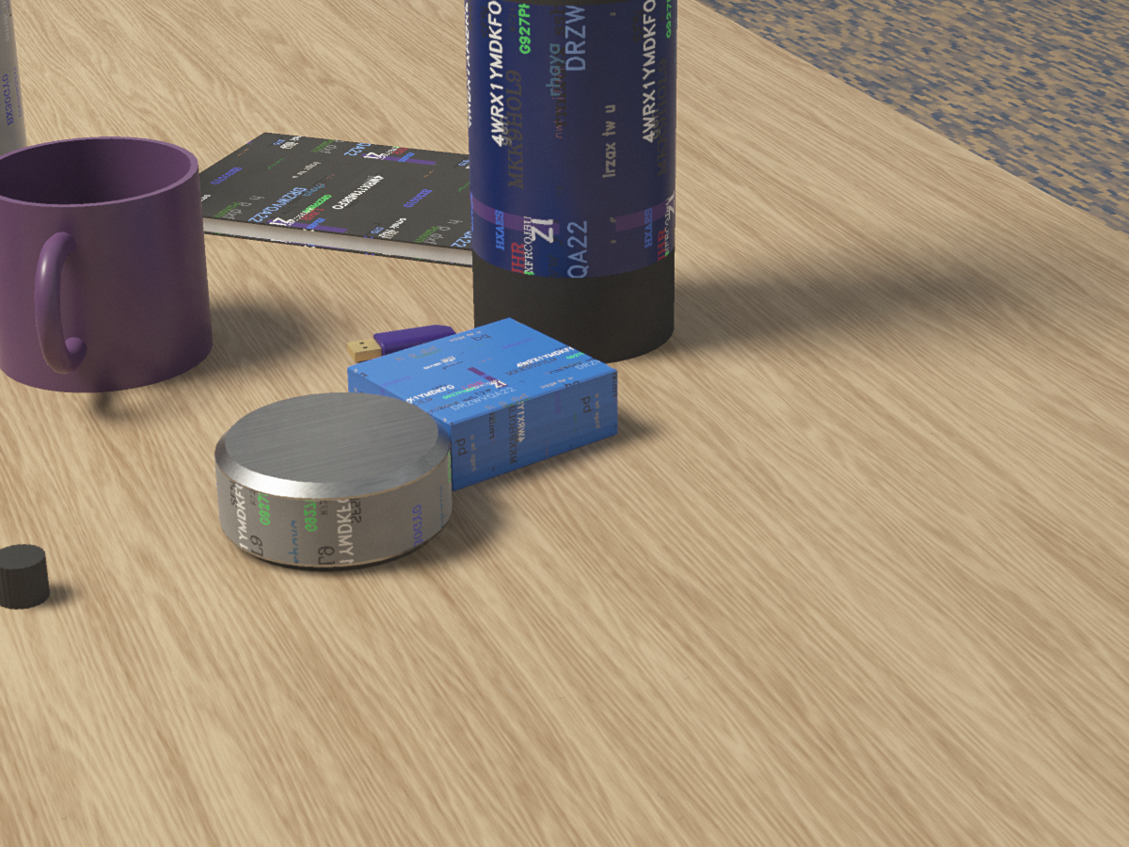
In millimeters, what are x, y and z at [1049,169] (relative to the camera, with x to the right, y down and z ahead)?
(711, -372, 3421)

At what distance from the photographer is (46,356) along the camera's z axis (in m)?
0.924

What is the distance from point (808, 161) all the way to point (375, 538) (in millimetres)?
489

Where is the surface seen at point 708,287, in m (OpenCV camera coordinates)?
(0.066, -0.062, 1.067)

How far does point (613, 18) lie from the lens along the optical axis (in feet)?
3.041

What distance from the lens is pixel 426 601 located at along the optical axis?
803 mm

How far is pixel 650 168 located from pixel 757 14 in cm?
334.0

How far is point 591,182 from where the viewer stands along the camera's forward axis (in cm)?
95.3

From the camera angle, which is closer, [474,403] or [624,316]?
[474,403]

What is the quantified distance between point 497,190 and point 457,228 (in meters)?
0.149

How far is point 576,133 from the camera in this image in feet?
3.095

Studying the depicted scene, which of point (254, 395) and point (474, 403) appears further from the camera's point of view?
point (254, 395)

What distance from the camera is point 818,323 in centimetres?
102.7

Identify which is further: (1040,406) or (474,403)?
(1040,406)

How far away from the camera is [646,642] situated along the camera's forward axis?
776 mm

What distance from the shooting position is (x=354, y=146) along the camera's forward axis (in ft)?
4.037

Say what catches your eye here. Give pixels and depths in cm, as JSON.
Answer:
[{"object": "book", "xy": [342, 198], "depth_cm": 115.6}, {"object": "can", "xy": [333, 481], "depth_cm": 81.0}]

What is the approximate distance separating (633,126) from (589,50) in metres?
0.039
